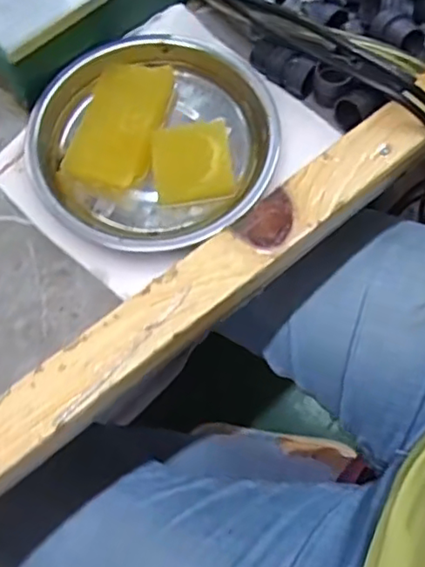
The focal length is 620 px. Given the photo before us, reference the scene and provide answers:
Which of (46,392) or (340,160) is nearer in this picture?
(46,392)

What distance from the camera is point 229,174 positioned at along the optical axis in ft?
1.061

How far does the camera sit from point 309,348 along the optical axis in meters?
0.442

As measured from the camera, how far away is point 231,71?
34.0 cm

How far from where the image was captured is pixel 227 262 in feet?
0.962

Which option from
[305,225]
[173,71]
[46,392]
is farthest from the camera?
[173,71]

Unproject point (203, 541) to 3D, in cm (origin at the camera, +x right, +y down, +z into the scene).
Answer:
(-0.6, 16.7, 42.0)

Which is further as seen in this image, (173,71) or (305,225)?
(173,71)

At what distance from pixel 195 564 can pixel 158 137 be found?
268 millimetres

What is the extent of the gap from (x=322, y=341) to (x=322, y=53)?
201mm

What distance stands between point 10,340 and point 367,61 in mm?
226

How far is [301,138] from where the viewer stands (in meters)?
0.347

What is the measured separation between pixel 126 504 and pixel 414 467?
207mm

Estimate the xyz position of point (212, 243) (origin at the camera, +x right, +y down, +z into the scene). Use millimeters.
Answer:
(0, -19, 296)

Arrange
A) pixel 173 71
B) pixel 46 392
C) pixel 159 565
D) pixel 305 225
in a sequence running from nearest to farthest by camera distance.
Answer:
pixel 46 392 → pixel 305 225 → pixel 173 71 → pixel 159 565

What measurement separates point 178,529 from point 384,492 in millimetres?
139

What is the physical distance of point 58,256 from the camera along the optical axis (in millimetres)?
320

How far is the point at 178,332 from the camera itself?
0.282 metres

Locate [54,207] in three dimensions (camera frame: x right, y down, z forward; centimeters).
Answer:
(-8.1, -3.9, 31.2)

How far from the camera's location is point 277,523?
0.415 meters

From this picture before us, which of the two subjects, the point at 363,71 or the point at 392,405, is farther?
the point at 392,405

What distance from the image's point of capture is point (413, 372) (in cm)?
40.8

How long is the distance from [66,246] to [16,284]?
0.105 feet
